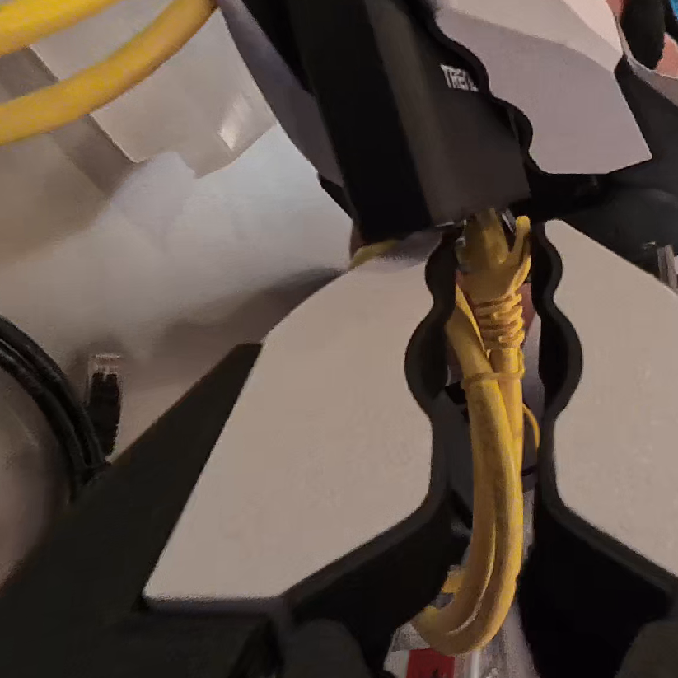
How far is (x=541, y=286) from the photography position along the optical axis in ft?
0.372

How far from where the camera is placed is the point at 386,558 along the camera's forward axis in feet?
0.231

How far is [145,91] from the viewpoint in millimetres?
338

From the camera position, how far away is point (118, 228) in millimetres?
346

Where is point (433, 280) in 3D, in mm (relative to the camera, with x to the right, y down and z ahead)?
(16, -10, 110)

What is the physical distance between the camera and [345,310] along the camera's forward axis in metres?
0.103

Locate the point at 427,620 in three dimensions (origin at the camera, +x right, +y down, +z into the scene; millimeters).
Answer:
(22, 63, 157)

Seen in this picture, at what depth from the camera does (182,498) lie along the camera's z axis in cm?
8.0

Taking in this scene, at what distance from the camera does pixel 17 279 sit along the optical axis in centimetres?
28.9

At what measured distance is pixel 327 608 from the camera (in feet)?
0.227

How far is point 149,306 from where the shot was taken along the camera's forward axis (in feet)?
1.136

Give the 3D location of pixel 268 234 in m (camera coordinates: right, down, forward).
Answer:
(-0.042, -0.073, 0.467)
